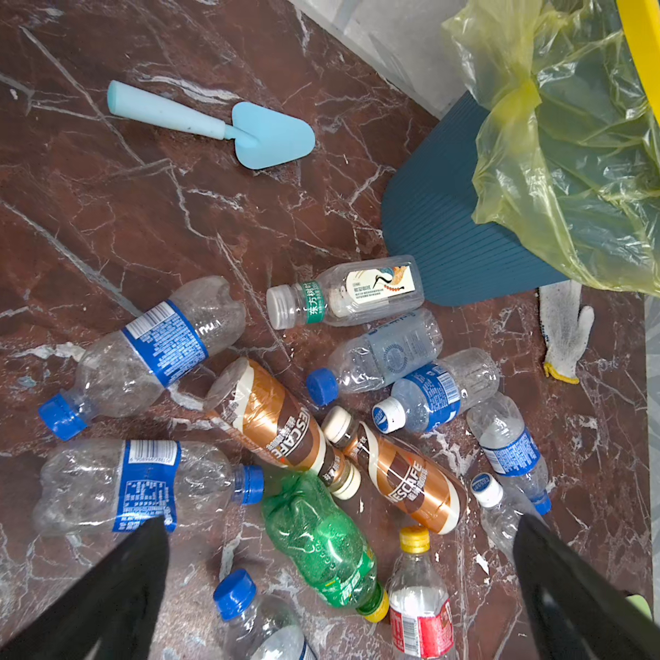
[request] If a horizontal line sweeps up the photo from its bottom edge, which would it touch first, the blue cap at (x=234, y=594) or the trowel?
[reply] The blue cap
[request] Would it be false to say the blue-capped bottle at (x=138, y=361) is to the left of the trowel from the camera's view?
[reply] No
[request] When the blue-capped bottle at (x=138, y=361) is pulled away from the trowel, which side of the blue-capped bottle at (x=138, y=361) goes first, right or left?
[reply] Left
